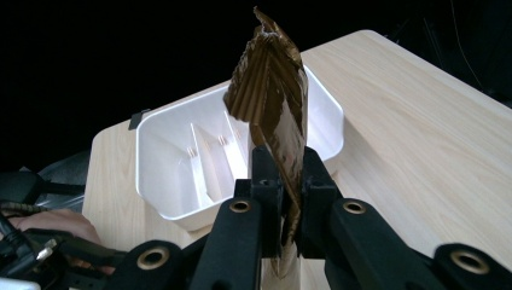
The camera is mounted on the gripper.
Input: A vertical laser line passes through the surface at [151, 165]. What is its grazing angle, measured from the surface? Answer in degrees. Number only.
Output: 4
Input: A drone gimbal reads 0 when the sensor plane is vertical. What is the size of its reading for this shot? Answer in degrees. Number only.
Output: 47
